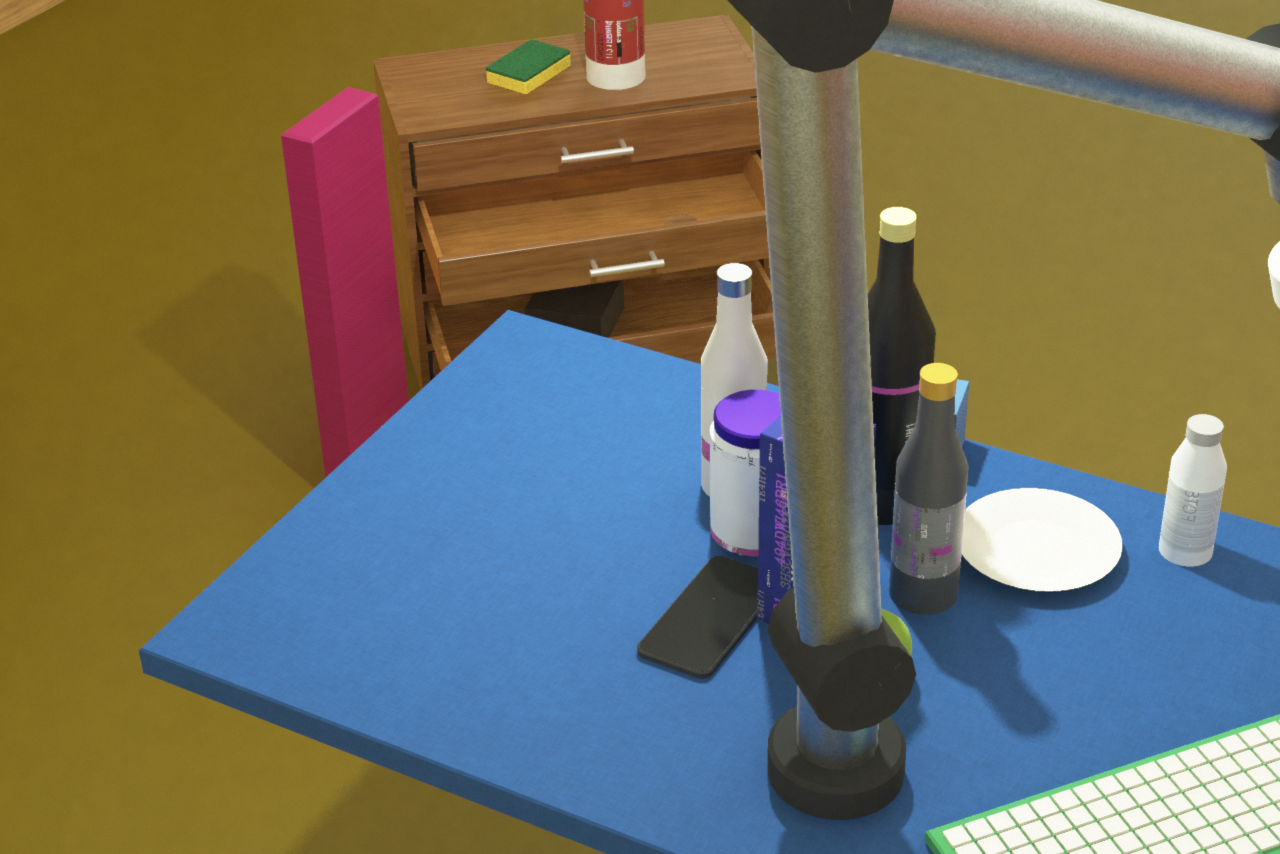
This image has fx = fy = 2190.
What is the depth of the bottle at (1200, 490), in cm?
183.8
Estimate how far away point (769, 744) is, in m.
1.715
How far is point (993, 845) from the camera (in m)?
1.644
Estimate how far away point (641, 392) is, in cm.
217.2
